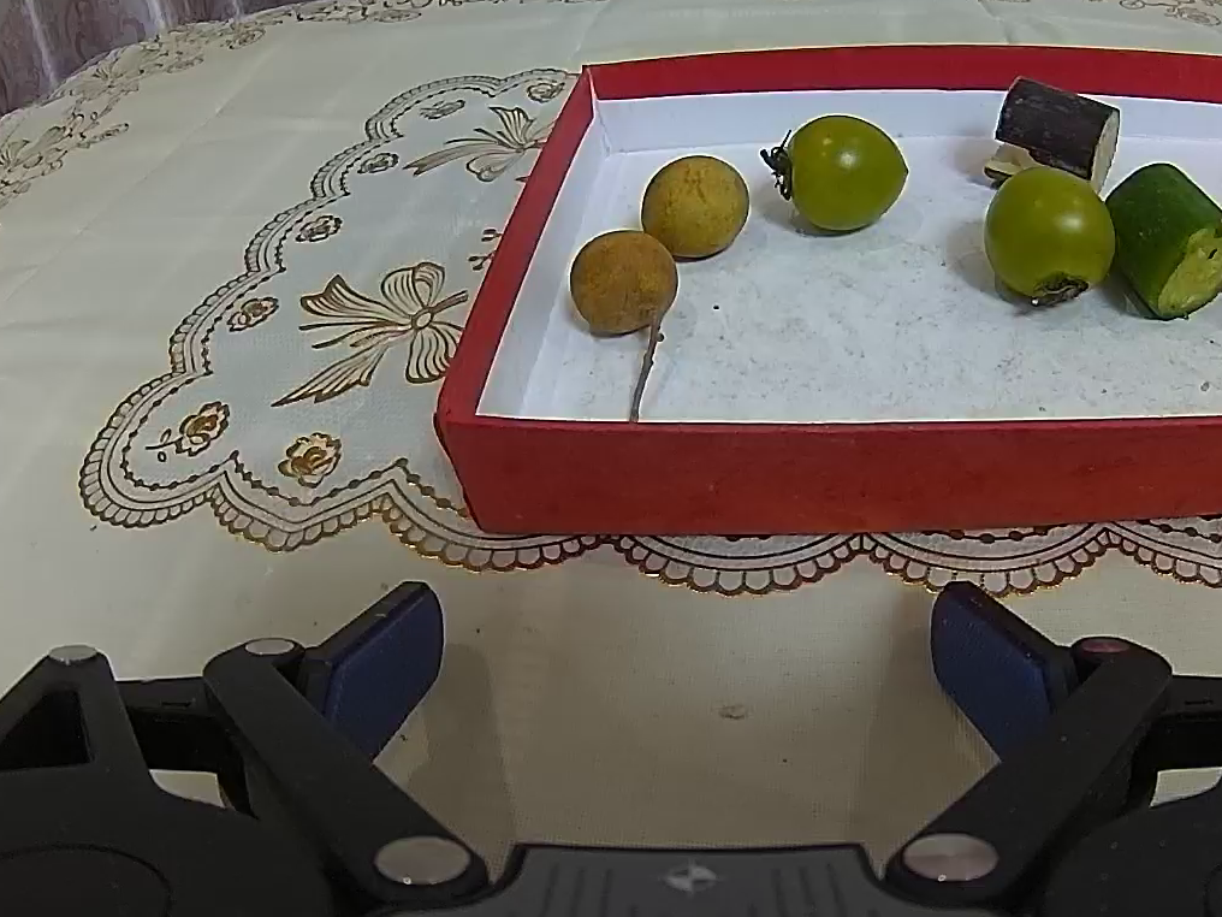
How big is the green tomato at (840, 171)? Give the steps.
Real span ≈ 3.4 cm
Edges: (807, 123), (874, 220)
Span in the image = √((874 - 807)² + (220 - 123)²) = 118 px
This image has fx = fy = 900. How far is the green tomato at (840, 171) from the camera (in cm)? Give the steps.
Distance = focal length × real span / span in the image = 900 × 3.4 / 118 = 25.9 cm
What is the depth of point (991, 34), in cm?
39.9
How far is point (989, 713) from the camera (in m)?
0.112
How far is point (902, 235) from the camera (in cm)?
25.9
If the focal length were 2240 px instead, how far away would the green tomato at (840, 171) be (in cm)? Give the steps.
Distance = focal length × real span / span in the image = 2240 × 3.4 / 118 = 64.5 cm
